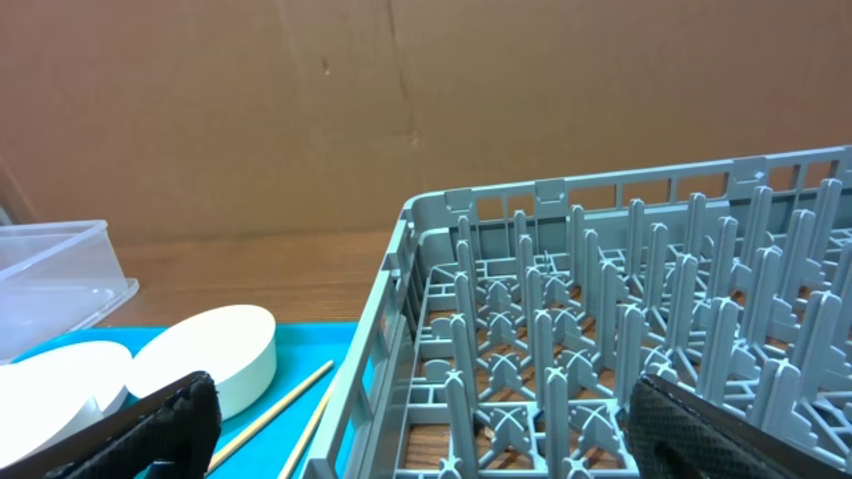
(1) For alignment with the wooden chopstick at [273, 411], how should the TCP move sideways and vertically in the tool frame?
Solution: Left 0.119 m, then down 0.197 m.
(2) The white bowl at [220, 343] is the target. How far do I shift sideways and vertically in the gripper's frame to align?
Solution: Left 0.181 m, then down 0.174 m.
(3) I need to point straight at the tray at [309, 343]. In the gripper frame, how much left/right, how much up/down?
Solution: Left 0.112 m, then down 0.200 m.
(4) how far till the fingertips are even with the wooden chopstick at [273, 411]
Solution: Around 0.182 m.
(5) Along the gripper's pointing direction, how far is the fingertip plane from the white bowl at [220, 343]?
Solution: Around 0.236 m.
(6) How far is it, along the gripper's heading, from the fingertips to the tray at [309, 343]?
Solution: Around 0.271 m.
